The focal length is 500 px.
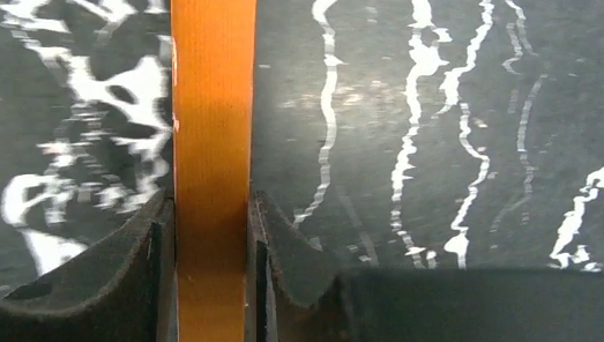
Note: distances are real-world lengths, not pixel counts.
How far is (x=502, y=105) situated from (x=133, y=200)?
0.407ft

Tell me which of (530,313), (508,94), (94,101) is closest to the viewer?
(530,313)

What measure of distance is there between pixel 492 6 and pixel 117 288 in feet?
0.441

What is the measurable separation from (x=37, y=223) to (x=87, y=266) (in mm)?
92

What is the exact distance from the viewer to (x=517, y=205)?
185mm

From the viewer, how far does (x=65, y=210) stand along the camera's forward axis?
6.27 inches

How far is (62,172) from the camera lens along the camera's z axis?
0.154m

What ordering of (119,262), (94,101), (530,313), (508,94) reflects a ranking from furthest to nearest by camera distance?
(508,94), (94,101), (119,262), (530,313)

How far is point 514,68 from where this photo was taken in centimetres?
16.4

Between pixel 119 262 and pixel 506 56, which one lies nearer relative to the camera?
pixel 119 262

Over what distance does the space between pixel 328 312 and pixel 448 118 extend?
0.135 m

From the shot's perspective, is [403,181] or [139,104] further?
[403,181]

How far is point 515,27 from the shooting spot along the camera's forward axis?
15.8cm

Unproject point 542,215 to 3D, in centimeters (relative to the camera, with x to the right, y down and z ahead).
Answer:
(8.4, 1.5, 18.9)

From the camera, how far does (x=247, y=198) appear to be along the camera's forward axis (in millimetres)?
142

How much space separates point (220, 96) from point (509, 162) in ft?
0.342

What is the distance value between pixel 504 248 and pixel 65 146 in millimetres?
157

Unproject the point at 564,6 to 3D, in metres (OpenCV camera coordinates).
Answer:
(0.078, -0.050, 0.158)

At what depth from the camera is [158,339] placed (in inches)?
4.47

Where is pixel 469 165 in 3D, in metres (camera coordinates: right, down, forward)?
(0.055, -0.002, 0.176)

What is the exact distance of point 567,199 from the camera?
18.7cm

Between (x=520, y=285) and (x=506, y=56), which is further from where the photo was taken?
(x=506, y=56)

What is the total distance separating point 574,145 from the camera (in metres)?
0.179
